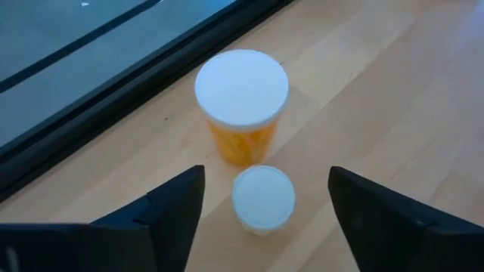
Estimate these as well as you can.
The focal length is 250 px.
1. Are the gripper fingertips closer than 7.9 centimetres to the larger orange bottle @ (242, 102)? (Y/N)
Y
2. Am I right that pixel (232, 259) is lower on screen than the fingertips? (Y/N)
Y
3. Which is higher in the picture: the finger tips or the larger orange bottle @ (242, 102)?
the larger orange bottle @ (242, 102)
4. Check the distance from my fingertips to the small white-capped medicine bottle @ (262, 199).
1.2 centimetres
